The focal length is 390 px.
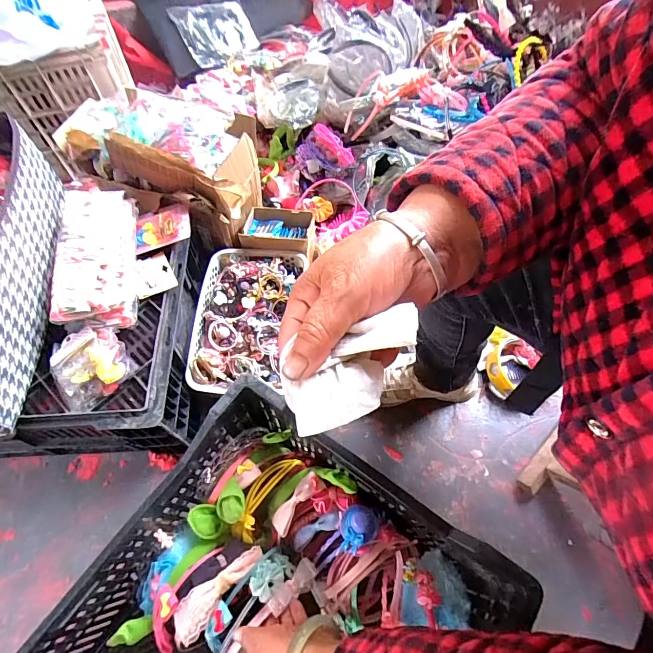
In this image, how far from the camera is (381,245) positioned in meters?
0.215

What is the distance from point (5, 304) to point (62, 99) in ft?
2.136

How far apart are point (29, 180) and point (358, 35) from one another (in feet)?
2.299

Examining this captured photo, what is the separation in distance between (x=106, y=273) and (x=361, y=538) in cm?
49.2

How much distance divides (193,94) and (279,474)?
1043 millimetres

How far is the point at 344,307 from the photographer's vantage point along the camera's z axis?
0.207 m

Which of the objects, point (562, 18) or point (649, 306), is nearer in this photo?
point (649, 306)

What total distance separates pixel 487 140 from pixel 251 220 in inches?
25.66

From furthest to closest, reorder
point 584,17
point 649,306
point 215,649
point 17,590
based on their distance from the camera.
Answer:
1. point 584,17
2. point 17,590
3. point 215,649
4. point 649,306

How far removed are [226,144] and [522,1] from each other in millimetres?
1337

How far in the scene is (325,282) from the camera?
0.710ft

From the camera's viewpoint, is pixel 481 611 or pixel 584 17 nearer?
pixel 481 611

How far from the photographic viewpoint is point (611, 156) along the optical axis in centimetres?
20.2

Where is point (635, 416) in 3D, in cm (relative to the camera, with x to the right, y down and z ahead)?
(15.0, 4.3, 18.9)

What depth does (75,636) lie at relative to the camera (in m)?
0.452

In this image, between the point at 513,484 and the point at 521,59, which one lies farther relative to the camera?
the point at 521,59

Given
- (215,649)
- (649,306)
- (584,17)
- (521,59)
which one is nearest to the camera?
(649,306)

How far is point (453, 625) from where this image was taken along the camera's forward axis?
17.55 inches

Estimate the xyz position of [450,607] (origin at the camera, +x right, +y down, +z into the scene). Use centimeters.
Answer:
(14.4, 32.7, 45.4)

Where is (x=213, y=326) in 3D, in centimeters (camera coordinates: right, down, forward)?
(-19.7, 0.0, 68.1)

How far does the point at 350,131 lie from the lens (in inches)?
36.24

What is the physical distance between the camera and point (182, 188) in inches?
27.01

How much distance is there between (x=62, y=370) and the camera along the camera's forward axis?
52.5 cm
